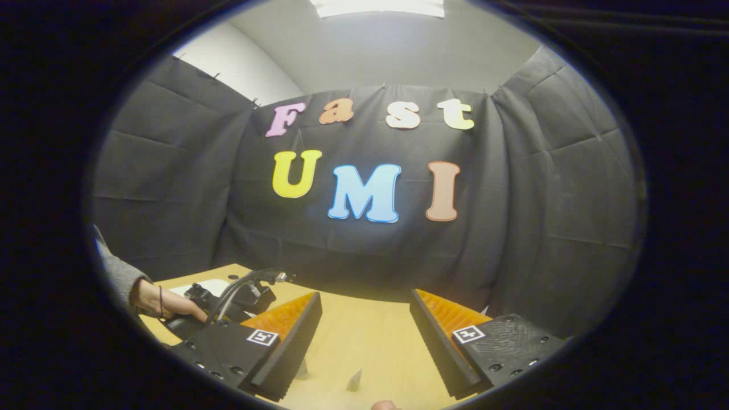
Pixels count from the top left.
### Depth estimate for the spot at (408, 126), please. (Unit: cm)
Approx. 91 cm.

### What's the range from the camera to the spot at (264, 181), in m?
Approx. 1.06 m.

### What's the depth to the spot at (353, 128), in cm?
Approx. 99 cm.

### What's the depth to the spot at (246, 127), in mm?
Approx. 1177 mm.

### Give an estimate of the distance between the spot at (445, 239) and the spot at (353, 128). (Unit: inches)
Approx. 34 in.

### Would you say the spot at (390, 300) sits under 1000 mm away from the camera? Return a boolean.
True

